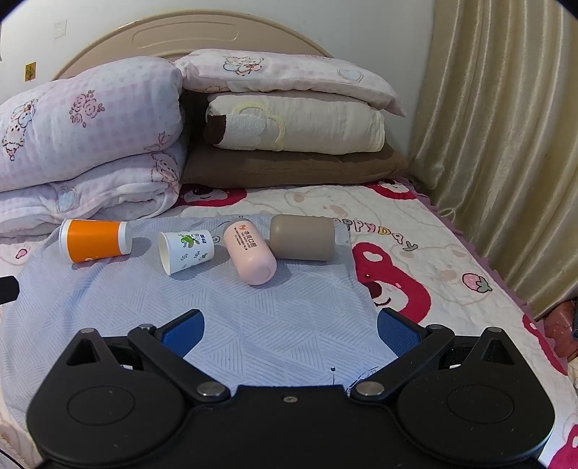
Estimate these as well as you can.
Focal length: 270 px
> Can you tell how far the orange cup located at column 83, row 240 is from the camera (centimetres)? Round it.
36 centimetres.
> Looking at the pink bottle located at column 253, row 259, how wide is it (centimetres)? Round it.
6 centimetres.
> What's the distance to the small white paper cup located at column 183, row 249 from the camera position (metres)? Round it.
0.38 metres.
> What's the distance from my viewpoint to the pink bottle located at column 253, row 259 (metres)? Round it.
0.38 metres.
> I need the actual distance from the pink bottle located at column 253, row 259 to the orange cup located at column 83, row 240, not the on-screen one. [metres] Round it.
0.31 metres.
